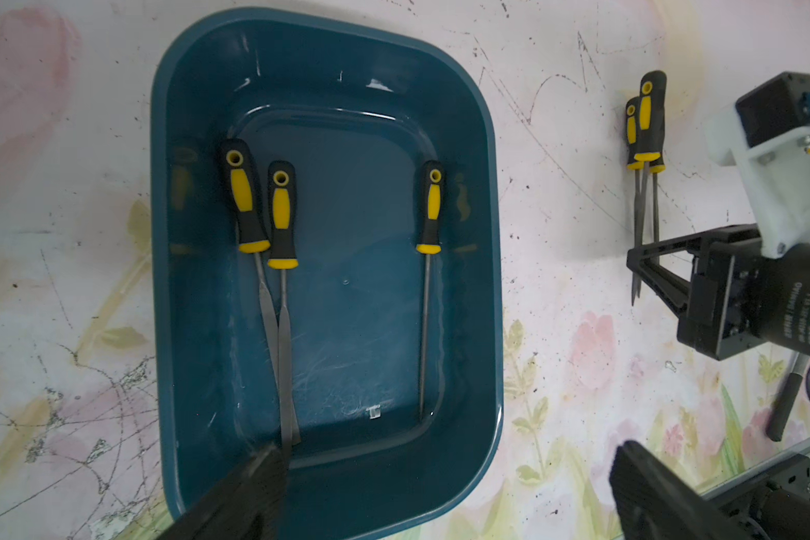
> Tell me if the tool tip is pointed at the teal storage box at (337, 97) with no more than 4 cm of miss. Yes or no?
No
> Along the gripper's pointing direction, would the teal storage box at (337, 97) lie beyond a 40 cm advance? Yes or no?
No
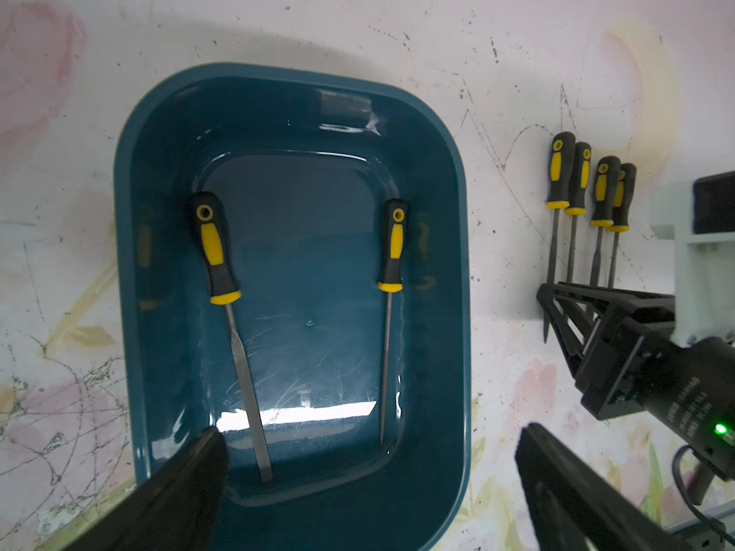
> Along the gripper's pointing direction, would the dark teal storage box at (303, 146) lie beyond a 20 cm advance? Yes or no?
No
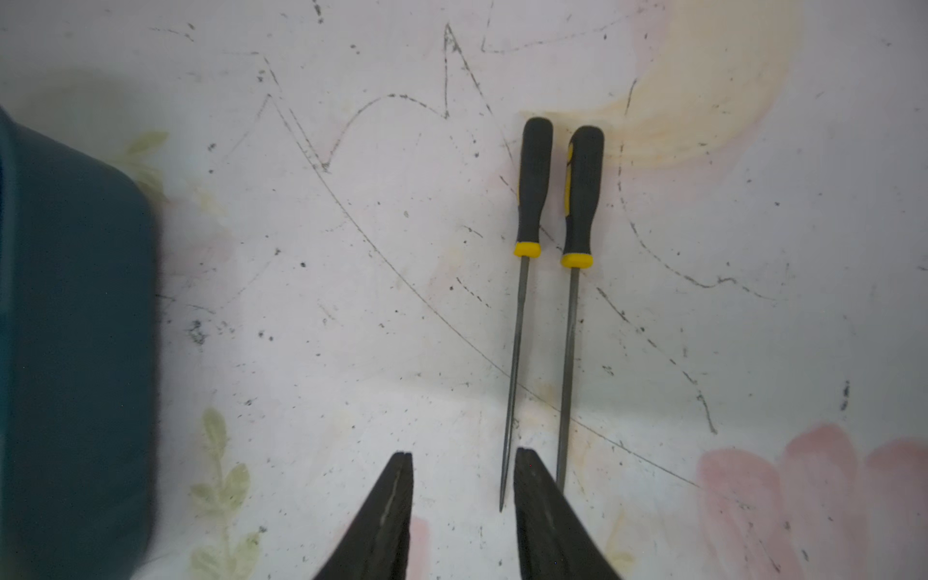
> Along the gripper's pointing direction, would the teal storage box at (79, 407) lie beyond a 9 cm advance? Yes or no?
No
